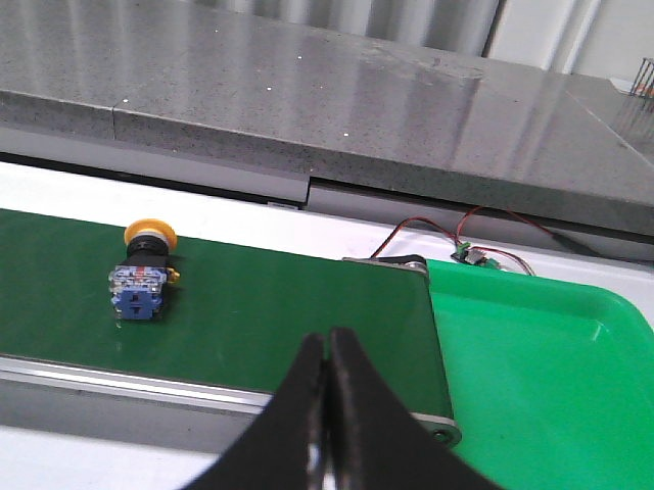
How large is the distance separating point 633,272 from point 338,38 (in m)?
0.703

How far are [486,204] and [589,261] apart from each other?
15.6 centimetres

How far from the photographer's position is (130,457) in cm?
33.9

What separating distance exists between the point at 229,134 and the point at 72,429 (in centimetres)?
34.0

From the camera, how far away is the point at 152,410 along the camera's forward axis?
1.066ft

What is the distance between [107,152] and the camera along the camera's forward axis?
23.69 inches

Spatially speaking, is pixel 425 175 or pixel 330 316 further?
pixel 425 175

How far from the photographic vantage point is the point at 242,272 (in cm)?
40.6

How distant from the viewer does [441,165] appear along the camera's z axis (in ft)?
1.922

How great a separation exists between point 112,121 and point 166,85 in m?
0.111

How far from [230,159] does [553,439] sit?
1.399ft

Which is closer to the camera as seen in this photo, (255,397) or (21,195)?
(255,397)

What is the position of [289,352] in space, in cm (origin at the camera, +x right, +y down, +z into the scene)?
(-2.3, 8.2, 34.6)

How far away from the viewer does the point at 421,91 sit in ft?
2.705

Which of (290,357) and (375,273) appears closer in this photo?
(290,357)

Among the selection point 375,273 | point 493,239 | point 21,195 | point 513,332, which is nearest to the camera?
point 375,273

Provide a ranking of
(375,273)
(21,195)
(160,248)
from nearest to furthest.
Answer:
(160,248), (375,273), (21,195)

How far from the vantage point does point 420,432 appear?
0.073 meters

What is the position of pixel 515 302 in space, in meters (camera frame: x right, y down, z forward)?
(0.200, 0.073, 0.528)

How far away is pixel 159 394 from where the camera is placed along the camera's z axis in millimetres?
315

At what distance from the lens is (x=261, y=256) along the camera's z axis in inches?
16.75

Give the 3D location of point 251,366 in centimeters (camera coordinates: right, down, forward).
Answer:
(-4.7, 8.8, 33.1)

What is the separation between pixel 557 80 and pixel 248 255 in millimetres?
894
